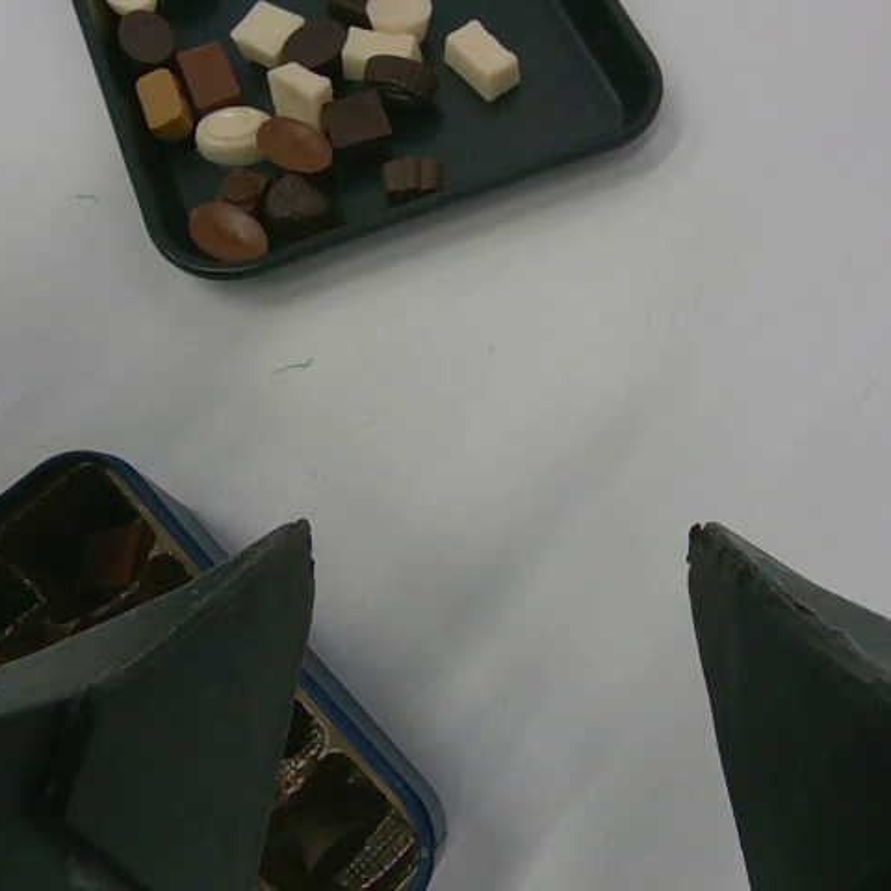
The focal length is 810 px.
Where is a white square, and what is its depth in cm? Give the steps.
Location: (299, 88)
Edges: (269, 83), (328, 103)
Apparent span = sqrt((328 - 269)^2 + (103 - 83)^2) = 62 px
Actual span ≈ 3.0 cm
Depth = focal length * actual span / apparent span = 810 * 3.0 / 62 = 39.2 cm
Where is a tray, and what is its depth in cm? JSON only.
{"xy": [578, 110], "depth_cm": 38.9}
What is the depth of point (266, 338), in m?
0.34
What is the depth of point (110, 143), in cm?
38.1
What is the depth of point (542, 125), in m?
0.39
